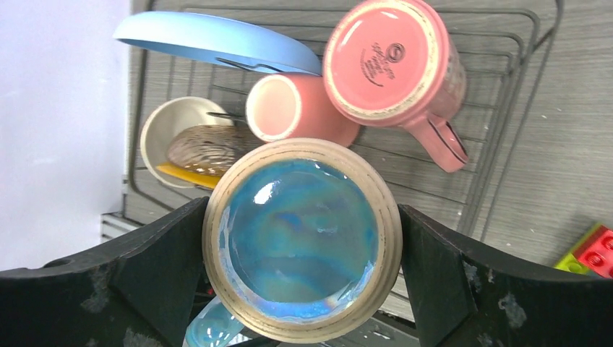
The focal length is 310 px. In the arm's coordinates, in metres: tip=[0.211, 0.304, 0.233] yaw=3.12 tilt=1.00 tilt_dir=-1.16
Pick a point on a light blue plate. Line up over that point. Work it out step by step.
Light blue plate: pixel (209, 35)
Going straight down, the gripper lands at: (301, 209)
Error right in the image: about -0.101 m
Error up in the image: about 0.116 m
Image right, in the arm's axes = (cos(yaw), sin(yaw)) = (cos(3.12), sin(3.12)) = (-1.000, 0.022)
Image up, in the arm's axes = (-sin(yaw), cos(yaw)) = (-0.022, -1.000)
Move = error right * image right + error up * image up = -0.101 * (-1.000, 0.022) + 0.116 * (-0.022, -1.000) = (0.098, -0.118) m
Goal = tip + move = (0.211, 0.304) + (0.098, -0.118) = (0.309, 0.186) m
Length of the move = sqrt(0.098^2 + (-0.118)^2) = 0.153 m
Already lined up (within 0.02 m)? 0.153 >= 0.02, so no
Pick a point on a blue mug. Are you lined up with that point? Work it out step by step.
Blue mug: pixel (300, 238)
Going straight down, the gripper lands at: (301, 209)
Error right in the image: about 0.012 m
Error up in the image: about -0.009 m
Image right, in the arm's axes = (cos(yaw), sin(yaw)) = (cos(3.12), sin(3.12)) = (-1.000, 0.022)
Image up, in the arm's axes = (-sin(yaw), cos(yaw)) = (-0.022, -1.000)
Move = error right * image right + error up * image up = 0.012 * (-1.000, 0.022) + (-0.009) * (-0.022, -1.000) = (-0.012, 0.009) m
Goal = tip + move = (0.211, 0.304) + (-0.012, 0.009) = (0.199, 0.313) m
Length of the move = sqrt((-0.012)^2 + 0.009^2) = 0.015 m
Lined up (within 0.02 m)? 0.015 < 0.02, so yes
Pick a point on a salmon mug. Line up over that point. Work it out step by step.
Salmon mug: pixel (289, 108)
Going straight down, the gripper lands at: (301, 209)
Error right in the image: about -0.073 m
Error up in the image: about 0.070 m
Image right, in the arm's axes = (cos(yaw), sin(yaw)) = (cos(3.12), sin(3.12)) = (-1.000, 0.022)
Image up, in the arm's axes = (-sin(yaw), cos(yaw)) = (-0.022, -1.000)
Move = error right * image right + error up * image up = -0.073 * (-1.000, 0.022) + 0.070 * (-0.022, -1.000) = (0.071, -0.072) m
Goal = tip + move = (0.211, 0.304) + (0.071, -0.072) = (0.282, 0.232) m
Length of the move = sqrt(0.071^2 + (-0.072)^2) = 0.101 m
Already lined up (within 0.02 m)? 0.101 >= 0.02, so no
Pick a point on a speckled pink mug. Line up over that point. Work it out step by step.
Speckled pink mug: pixel (387, 61)
Going straight down, the gripper lands at: (301, 209)
Error right in the image: about 0.014 m
Error up in the image: about 0.090 m
Image right, in the arm's axes = (cos(yaw), sin(yaw)) = (cos(3.12), sin(3.12)) = (-1.000, 0.022)
Image up, in the arm's axes = (-sin(yaw), cos(yaw)) = (-0.022, -1.000)
Move = error right * image right + error up * image up = 0.014 * (-1.000, 0.022) + 0.090 * (-0.022, -1.000) = (-0.016, -0.090) m
Goal = tip + move = (0.211, 0.304) + (-0.016, -0.090) = (0.195, 0.214) m
Length of the move = sqrt((-0.016)^2 + (-0.090)^2) = 0.091 m
Already lined up (within 0.02 m)? 0.091 >= 0.02, so no
